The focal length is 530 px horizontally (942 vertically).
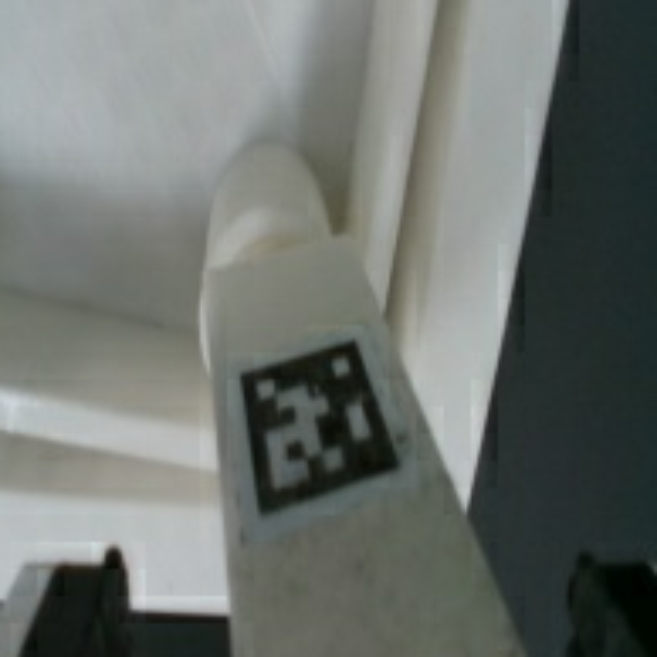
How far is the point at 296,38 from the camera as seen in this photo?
13.4 cm

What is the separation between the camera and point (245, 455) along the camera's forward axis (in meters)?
0.079

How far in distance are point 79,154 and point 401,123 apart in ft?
0.269

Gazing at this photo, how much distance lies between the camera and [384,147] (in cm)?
11.9

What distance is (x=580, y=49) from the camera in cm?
14.5

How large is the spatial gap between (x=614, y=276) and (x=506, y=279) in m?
0.058

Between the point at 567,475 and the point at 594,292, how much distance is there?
39 mm

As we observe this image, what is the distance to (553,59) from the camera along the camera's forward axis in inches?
4.53

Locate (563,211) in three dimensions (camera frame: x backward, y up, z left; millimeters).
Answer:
(-158, 19, -68)

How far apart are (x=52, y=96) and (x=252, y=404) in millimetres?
82

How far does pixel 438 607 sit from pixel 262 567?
22mm

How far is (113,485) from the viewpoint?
0.452 feet

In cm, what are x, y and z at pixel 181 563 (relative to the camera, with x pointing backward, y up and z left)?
(-14.6, -3.6, 4.0)

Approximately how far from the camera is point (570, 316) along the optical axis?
168 mm

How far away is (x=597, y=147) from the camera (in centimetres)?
15.4

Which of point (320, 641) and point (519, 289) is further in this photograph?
point (519, 289)

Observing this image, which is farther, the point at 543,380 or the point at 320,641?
the point at 543,380

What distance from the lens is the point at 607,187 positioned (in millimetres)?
157

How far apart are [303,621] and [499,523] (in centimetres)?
14.0

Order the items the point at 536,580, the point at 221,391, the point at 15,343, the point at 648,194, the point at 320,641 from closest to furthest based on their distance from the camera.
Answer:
1. the point at 320,641
2. the point at 221,391
3. the point at 15,343
4. the point at 648,194
5. the point at 536,580

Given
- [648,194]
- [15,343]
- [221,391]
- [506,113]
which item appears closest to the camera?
[221,391]

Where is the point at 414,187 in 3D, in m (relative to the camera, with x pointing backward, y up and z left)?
(-0.124, 0.018, -0.020)

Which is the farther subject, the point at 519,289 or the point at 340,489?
the point at 519,289
